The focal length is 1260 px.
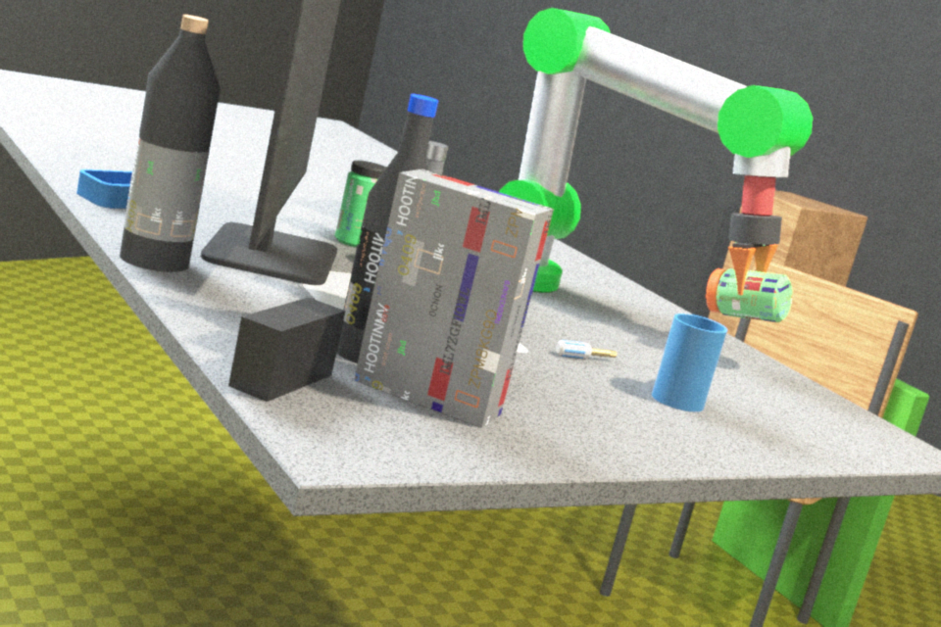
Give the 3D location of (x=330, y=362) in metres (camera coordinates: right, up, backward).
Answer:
(-0.149, -0.053, -1.338)

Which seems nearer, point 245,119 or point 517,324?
point 517,324

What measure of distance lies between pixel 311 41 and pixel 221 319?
0.396 meters

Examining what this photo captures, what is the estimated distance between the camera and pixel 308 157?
196.5cm

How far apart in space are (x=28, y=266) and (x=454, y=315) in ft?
11.777

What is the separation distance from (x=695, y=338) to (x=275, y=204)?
1.822ft

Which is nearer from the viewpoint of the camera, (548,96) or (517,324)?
(517,324)

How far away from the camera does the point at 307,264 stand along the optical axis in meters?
1.722

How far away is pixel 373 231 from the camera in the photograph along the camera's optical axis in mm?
1371

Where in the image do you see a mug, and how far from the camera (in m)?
(689, 362), 1.502 m

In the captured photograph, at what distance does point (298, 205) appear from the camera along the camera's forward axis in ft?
6.923

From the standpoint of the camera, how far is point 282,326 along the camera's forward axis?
123.0 cm

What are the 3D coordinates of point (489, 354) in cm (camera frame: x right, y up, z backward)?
(2.0, -4.2, -128.5)

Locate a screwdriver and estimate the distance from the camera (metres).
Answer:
[580, 350], 1.616 metres

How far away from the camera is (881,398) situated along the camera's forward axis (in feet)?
9.982

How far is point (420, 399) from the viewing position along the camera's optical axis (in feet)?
4.341

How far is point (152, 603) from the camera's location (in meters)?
2.596

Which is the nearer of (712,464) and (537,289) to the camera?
(712,464)

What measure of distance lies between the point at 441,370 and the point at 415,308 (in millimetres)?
71
